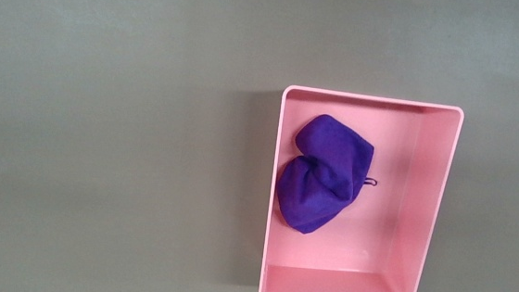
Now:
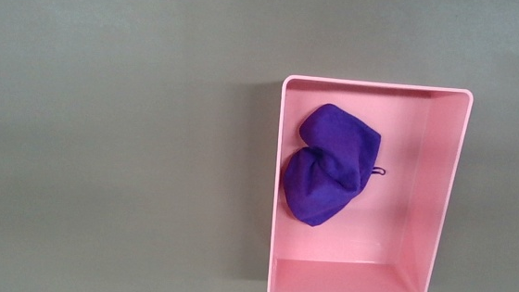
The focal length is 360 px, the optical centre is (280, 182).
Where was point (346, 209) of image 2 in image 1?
[337, 217]
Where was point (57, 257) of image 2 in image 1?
[45, 257]
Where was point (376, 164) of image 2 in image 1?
[368, 175]
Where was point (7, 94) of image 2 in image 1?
[3, 90]
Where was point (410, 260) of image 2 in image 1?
[397, 270]
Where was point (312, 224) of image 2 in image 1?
[304, 232]
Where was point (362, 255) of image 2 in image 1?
[352, 263]
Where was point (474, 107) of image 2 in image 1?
[464, 124]
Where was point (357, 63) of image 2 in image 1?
[354, 76]
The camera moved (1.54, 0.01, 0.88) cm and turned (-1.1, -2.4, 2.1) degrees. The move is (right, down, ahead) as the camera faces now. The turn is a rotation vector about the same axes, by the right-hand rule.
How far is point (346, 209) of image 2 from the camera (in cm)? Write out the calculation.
Same point in image 1: (337, 217)
Lens distortion: small
With the camera's turn undone = (337, 217) rotated by (1.1, 2.4, -2.1) degrees = (354, 208)
Shift in x = 354 − 346 = 8 px, too small to triangulate
Depth ≈ 59.8 cm
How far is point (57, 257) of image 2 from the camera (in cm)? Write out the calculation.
Same point in image 1: (45, 257)
Lens distortion: small
With the camera's turn undone = (45, 257) rotated by (1.1, 2.4, -2.1) degrees = (69, 256)
Shift in x = 69 − 57 = 12 px
Pixels from centre = 69 − 280 = -211 px
Depth = (focal length × move right − pixels from centre × move ahead) ÷ shift = (360 × 1.54 − (-211) × 0.88) ÷ 12 = (554.4 − (-185.68)) ÷ 12 = 740.08 ÷ 12 = 61.7 cm
